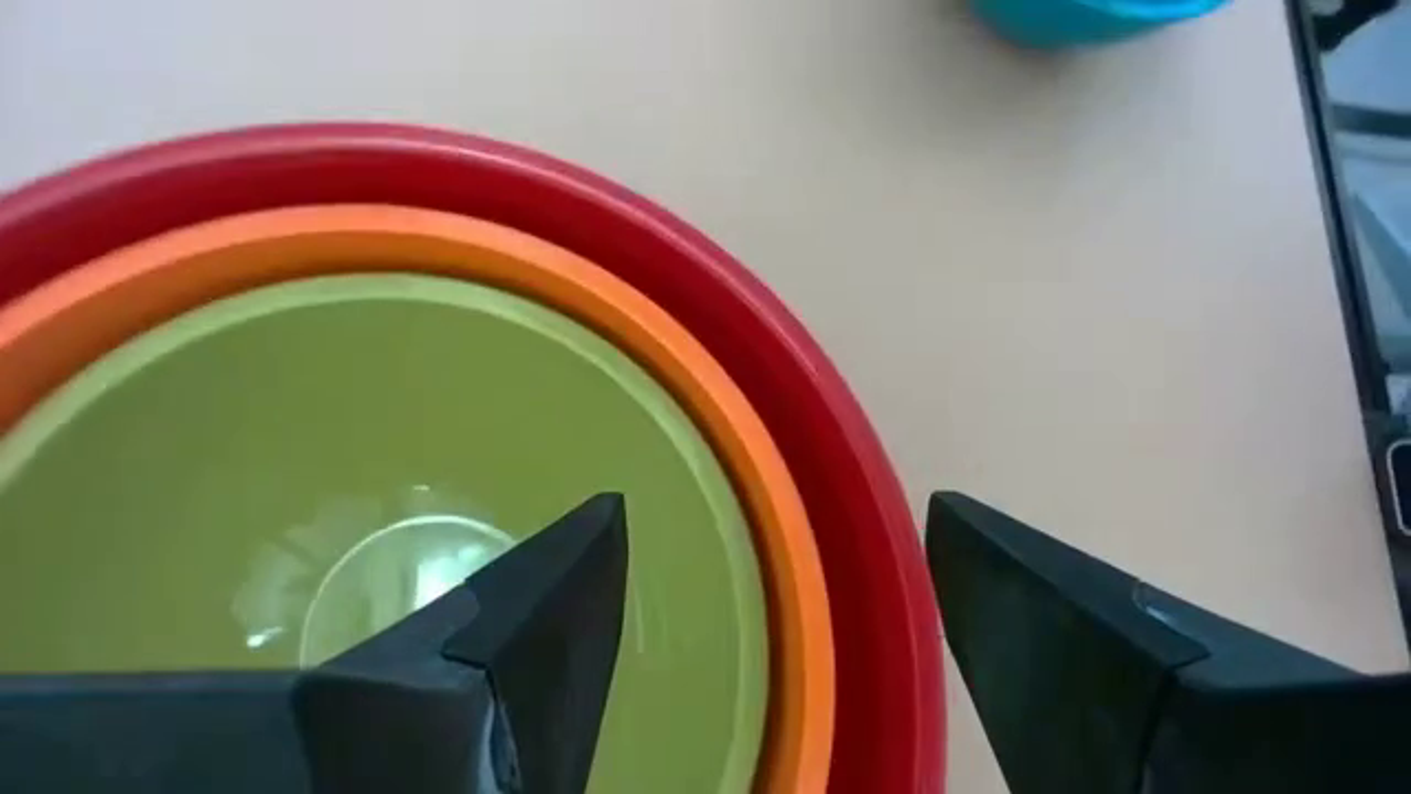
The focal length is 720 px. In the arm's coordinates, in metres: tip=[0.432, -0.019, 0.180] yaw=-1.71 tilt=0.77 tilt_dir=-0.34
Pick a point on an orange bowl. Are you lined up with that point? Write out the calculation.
Orange bowl: at (728, 398)
Spot straight below the gripper: (688, 602)
Gap right in the picture ~ 0.005 m
Gap up in the picture ~ 0.045 m
Picture right, in the arm's axes = (cos(yaw), sin(yaw)) = (cos(-1.71), sin(-1.71)) = (-0.139, -0.990)
Picture up, in the arm's axes = (-sin(yaw), cos(yaw)) = (0.990, -0.139)
Move = gap right * picture right + gap up * picture up = 0.005 * (-0.139, -0.990) + 0.045 * (0.990, -0.139) = (0.044, -0.011) m
Goal = tip + move = (0.432, -0.019) + (0.044, -0.011) = (0.476, -0.030) m
Length of the move = sqrt(0.044**2 + (-0.011)**2) = 0.045 m
Lined up (within 0.02 m)? 0.045 >= 0.02, so no
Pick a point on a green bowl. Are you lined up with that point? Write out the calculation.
Green bowl: at (331, 442)
Spot straight below the gripper: (688, 602)
Gap right in the picture ~ -0.099 m
Gap up in the picture ~ 0.042 m
Picture right, in the arm's axes = (cos(yaw), sin(yaw)) = (cos(-1.71), sin(-1.71)) = (-0.139, -0.990)
Picture up, in the arm's axes = (-sin(yaw), cos(yaw)) = (0.990, -0.139)
Move = gap right * picture right + gap up * picture up = -0.099 * (-0.139, -0.990) + 0.042 * (0.990, -0.139) = (0.055, 0.092) m
Goal = tip + move = (0.432, -0.019) + (0.055, 0.092) = (0.487, 0.073) m
Length of the move = sqrt(0.055**2 + 0.092**2) = 0.107 m
Lined up (within 0.02 m)? 0.107 >= 0.02, so no
